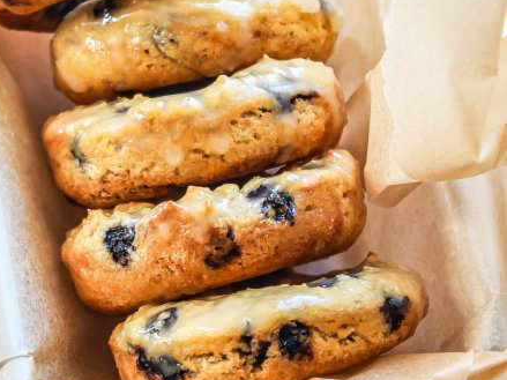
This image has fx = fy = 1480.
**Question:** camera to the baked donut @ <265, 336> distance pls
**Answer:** It's roughly 35.2 centimeters from the lens.

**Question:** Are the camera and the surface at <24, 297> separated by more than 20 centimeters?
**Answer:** Yes.

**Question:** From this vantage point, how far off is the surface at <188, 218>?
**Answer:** About 36.3 centimeters from the camera.

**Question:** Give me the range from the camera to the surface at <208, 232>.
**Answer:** It's 36.2 centimeters away.

